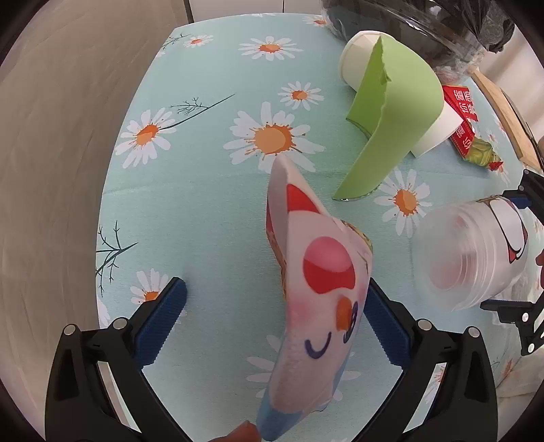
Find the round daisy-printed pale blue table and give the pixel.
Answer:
[211, 163]

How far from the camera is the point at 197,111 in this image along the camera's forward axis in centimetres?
14.5

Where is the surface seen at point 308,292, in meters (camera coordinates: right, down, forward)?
(0.009, 0.017, 0.049)

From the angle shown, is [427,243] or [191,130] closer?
[427,243]

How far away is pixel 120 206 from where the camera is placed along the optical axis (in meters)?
0.12

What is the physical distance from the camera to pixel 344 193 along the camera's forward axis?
0.390ft

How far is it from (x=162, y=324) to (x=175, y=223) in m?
0.06

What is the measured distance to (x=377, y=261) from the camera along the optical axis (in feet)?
0.38

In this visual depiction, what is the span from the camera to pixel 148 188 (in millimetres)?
128

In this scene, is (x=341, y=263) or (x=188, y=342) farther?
(x=188, y=342)

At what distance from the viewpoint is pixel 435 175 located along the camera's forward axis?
132 mm

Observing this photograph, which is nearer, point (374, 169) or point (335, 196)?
point (374, 169)

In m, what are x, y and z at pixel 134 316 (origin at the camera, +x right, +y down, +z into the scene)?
(-0.059, 0.041, 0.069)

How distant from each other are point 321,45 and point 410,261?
0.24 meters

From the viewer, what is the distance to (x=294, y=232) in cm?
5.5

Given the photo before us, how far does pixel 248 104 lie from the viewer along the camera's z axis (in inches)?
5.75

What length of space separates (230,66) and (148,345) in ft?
0.74

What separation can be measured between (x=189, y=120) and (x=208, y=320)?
0.14 m
